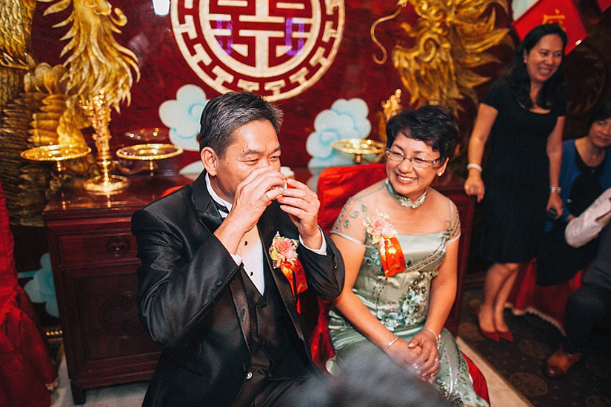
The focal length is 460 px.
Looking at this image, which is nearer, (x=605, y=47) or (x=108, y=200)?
(x=108, y=200)

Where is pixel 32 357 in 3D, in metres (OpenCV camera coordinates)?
(-1.29, 0.73, 2.22)

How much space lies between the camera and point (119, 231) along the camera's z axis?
213cm

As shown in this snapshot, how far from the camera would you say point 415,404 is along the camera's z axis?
0.78 meters

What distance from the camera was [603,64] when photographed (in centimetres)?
333

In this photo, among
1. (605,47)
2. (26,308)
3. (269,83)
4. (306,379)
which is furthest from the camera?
(605,47)

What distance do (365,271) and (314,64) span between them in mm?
1410

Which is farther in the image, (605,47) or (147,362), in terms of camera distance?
(605,47)

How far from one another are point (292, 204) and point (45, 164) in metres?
1.78

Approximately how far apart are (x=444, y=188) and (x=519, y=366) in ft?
3.90

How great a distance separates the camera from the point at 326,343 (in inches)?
78.3

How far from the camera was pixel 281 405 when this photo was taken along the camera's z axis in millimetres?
1527

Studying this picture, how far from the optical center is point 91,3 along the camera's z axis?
235 cm

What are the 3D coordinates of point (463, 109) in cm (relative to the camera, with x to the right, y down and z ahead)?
(111, -66, 315)

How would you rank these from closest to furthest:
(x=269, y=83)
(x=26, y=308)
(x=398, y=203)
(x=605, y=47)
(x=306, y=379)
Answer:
1. (x=306, y=379)
2. (x=398, y=203)
3. (x=26, y=308)
4. (x=269, y=83)
5. (x=605, y=47)

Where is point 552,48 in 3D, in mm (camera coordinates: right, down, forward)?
(1375, -865, 2487)

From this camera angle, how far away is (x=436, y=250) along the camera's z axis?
1916 mm

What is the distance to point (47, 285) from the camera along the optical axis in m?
2.71

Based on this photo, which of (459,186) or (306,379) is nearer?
(306,379)

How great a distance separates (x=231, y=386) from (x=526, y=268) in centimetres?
242

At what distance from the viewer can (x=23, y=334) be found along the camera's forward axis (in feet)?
7.01

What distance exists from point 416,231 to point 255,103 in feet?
2.95

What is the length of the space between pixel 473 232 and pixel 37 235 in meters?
2.93
